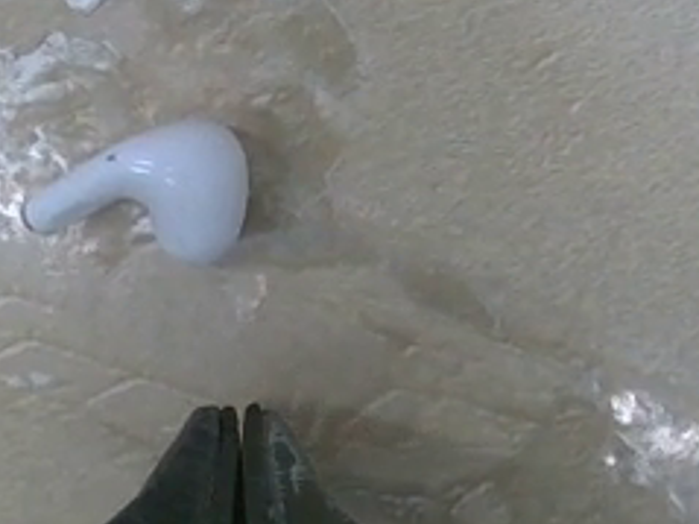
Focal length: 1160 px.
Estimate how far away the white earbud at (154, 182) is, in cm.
15.9
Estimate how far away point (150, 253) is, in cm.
15.8
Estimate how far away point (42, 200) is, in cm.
15.8
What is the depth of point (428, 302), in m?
0.153
